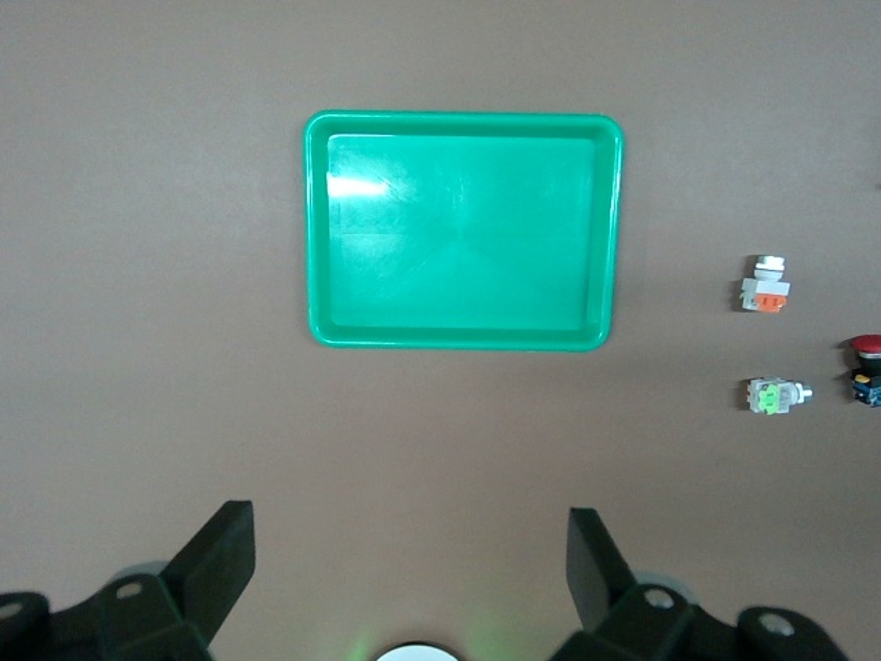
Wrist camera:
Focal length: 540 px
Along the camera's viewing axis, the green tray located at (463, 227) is 60 cm out.
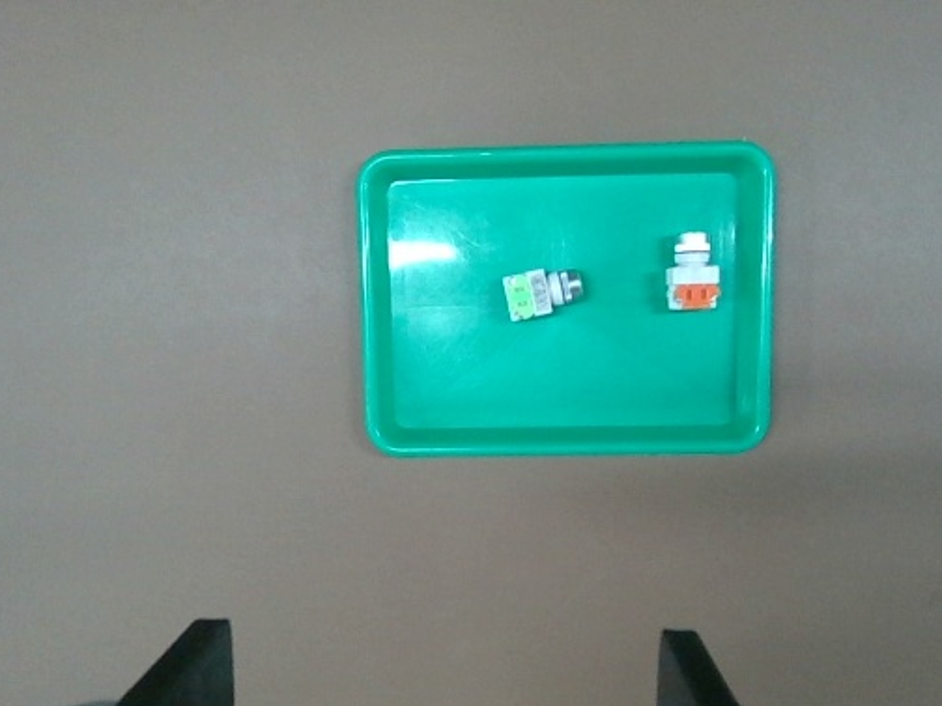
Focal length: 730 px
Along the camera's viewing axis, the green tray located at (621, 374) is 63 cm out.
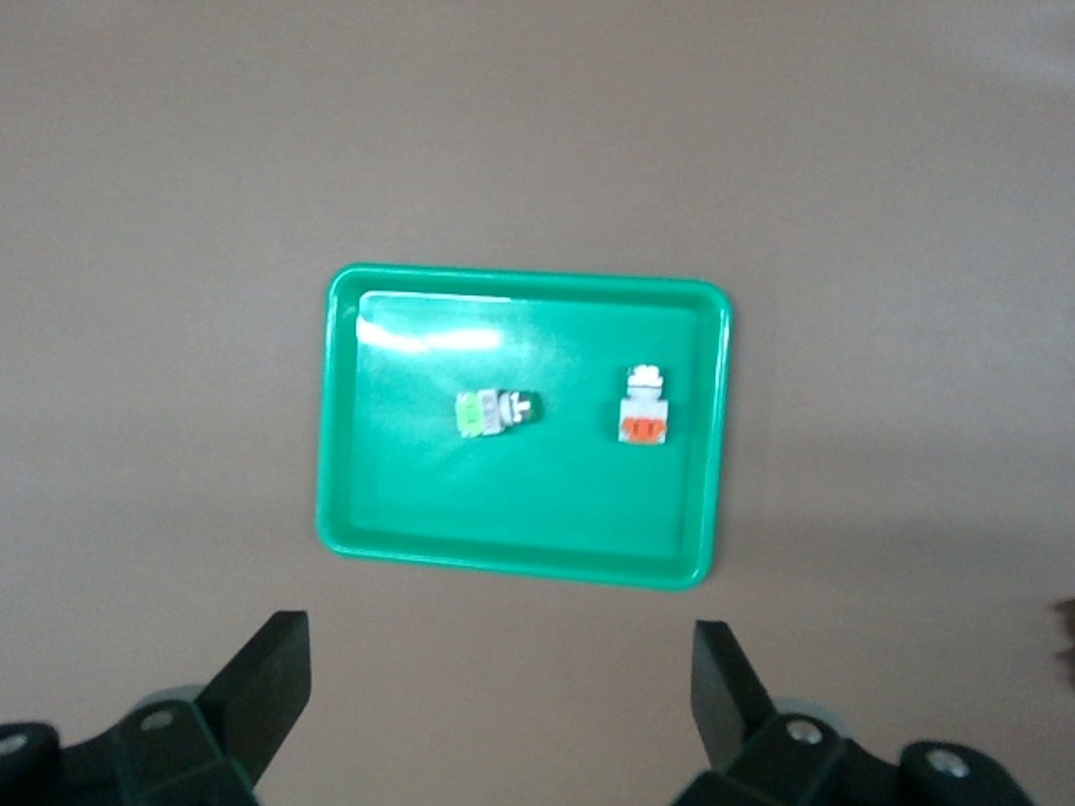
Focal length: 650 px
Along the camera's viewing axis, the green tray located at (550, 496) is 56 cm out.
